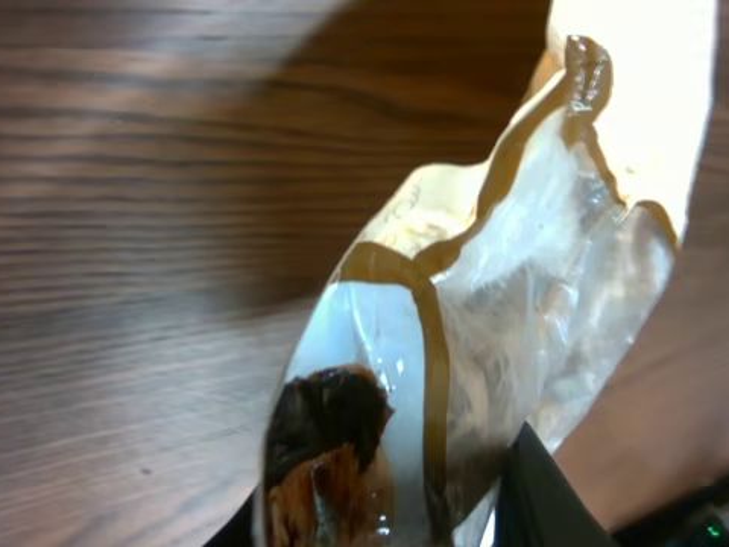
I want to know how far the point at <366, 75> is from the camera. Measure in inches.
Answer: 6 in
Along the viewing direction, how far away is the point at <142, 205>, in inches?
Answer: 6 in
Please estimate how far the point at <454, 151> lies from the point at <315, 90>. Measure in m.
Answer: 0.06 m
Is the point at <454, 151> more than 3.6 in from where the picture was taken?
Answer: Yep
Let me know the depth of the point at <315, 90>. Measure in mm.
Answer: 156 mm
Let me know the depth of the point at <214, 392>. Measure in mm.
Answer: 191 mm
